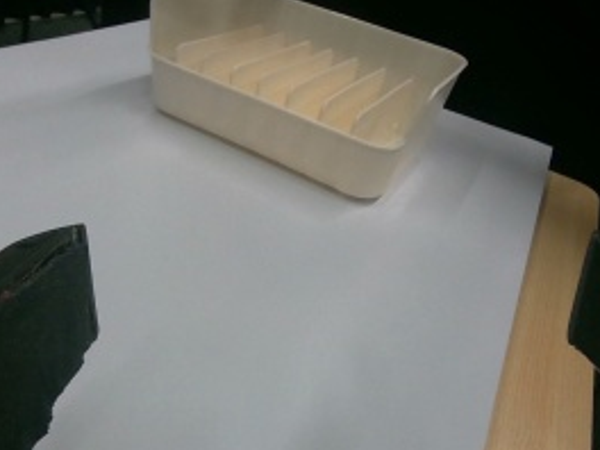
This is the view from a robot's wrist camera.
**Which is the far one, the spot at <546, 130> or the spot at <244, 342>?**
The spot at <546, 130>

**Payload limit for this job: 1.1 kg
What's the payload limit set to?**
1.1 kg

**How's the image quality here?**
Dim, a bit soft and grainy

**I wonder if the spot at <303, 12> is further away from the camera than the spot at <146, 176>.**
Yes

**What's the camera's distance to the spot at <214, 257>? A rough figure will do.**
0.28 meters

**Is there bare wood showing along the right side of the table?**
Yes, a strip of light wood shows past the edge of the white sheet.

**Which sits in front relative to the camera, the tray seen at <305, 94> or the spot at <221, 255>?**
The spot at <221, 255>

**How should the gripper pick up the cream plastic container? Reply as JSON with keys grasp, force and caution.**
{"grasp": "pinch one outer wall near the rim", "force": "light to moderate", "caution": "keep the fingers clear of the thin dividers and keep it level"}

